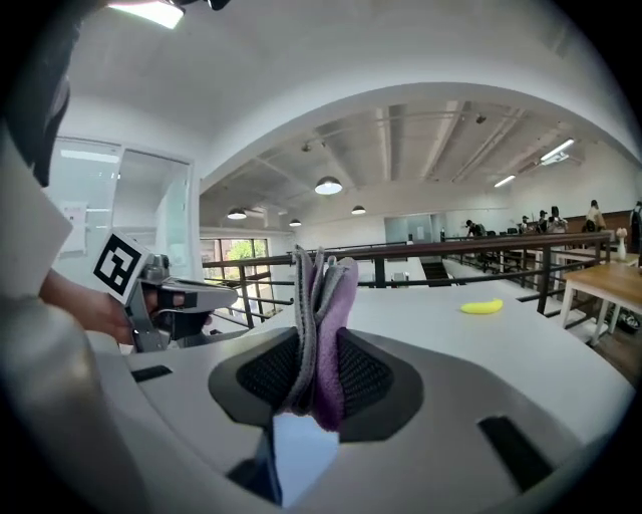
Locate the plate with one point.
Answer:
(296, 451)

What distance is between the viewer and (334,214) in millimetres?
6667

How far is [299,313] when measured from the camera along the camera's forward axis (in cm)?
9.7

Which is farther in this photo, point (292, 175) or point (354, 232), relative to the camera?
point (354, 232)

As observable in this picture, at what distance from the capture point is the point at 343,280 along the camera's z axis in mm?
106

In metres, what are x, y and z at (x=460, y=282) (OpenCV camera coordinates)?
(0.870, 0.181, 0.734)

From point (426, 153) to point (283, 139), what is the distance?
4.814 m

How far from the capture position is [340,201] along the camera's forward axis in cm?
654.2

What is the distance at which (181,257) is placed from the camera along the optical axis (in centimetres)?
162.5

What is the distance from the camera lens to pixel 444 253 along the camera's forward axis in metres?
0.753

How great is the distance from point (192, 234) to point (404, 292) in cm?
227.9

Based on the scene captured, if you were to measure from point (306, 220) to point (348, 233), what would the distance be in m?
2.115

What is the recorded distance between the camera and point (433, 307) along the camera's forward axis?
498mm

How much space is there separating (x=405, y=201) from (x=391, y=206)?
639mm

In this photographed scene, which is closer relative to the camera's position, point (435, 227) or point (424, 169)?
point (424, 169)

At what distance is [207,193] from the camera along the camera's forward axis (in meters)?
4.176

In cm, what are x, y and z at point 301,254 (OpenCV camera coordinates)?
(-1.5, 0.1, 11.7)
